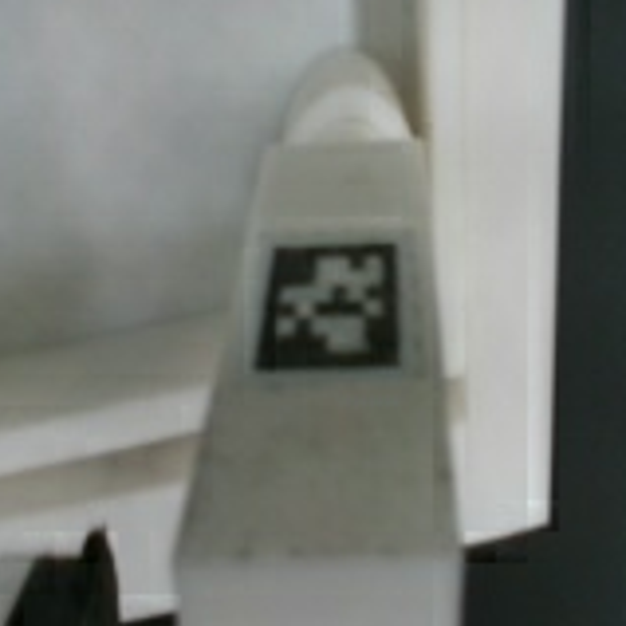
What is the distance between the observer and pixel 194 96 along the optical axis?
0.158 meters

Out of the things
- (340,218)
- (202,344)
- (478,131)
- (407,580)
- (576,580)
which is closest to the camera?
(407,580)

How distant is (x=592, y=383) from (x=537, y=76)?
0.069m

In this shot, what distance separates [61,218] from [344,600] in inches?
4.77

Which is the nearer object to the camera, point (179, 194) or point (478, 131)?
point (478, 131)

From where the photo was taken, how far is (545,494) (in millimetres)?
154

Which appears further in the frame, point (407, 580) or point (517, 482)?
point (517, 482)

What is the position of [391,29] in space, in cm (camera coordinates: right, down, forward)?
(2.0, -4.0, 15.4)

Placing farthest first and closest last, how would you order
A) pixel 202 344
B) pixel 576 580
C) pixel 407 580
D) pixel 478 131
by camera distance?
pixel 576 580
pixel 202 344
pixel 478 131
pixel 407 580

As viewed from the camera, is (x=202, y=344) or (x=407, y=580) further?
(x=202, y=344)

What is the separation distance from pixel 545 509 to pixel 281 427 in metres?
0.100

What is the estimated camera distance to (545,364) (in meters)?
0.146

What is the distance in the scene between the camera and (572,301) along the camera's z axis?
171mm

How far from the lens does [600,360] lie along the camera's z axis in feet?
0.573

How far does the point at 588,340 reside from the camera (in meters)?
0.173

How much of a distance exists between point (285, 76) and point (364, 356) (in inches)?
3.24

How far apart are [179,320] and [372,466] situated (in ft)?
0.344

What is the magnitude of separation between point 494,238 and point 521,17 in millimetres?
28

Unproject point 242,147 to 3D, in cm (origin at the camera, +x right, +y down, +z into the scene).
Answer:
(-1.8, -2.4, 16.1)

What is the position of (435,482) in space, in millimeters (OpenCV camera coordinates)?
(14, 11, 73)

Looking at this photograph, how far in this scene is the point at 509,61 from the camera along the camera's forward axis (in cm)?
13.0

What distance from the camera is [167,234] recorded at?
16.6 cm

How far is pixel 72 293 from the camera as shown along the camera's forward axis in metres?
0.170
